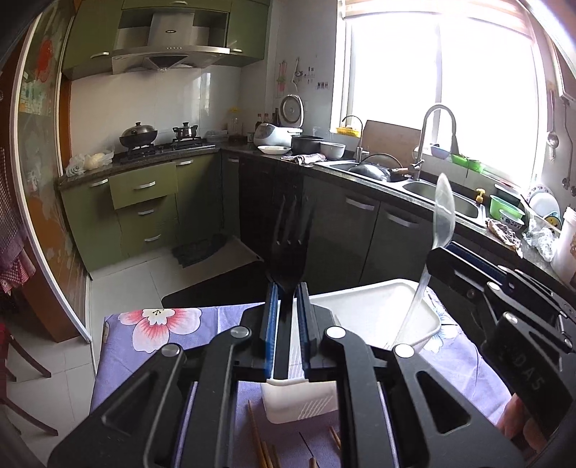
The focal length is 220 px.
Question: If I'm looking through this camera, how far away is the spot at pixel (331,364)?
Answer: 69mm

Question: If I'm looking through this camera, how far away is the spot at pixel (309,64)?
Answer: 1361mm

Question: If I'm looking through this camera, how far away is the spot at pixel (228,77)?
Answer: 1795mm

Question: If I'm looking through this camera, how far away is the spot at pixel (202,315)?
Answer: 326mm

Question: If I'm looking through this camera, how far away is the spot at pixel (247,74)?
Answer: 1784mm

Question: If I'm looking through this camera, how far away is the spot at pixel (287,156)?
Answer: 1150mm

